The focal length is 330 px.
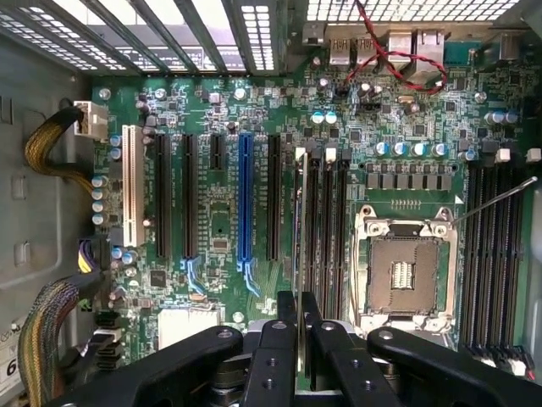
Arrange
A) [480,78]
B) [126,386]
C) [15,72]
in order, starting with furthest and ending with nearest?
[480,78], [15,72], [126,386]

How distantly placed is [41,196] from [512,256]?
12.60 inches

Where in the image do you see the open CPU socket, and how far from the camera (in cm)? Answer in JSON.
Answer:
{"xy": [401, 272], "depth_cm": 24.3}

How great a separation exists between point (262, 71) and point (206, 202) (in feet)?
0.331

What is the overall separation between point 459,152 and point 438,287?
0.099 meters

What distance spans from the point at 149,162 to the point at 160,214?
40 millimetres

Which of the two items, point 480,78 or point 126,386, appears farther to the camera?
point 480,78

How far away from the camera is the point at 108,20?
0.162m

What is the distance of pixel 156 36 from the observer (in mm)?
181

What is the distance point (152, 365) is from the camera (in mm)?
85

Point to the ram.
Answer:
[301, 220]

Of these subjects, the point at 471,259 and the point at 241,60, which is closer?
the point at 241,60

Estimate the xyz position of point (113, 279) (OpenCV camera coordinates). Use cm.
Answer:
(-12.0, 5.5, 25.4)

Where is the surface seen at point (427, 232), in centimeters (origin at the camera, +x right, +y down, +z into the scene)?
(11.4, 1.8, 24.1)

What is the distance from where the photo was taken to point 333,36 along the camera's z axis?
21.5cm

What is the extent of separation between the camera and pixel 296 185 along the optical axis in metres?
0.240

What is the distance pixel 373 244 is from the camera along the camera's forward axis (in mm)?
242

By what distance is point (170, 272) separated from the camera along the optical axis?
9.93 inches

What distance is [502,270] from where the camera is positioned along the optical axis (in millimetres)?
237
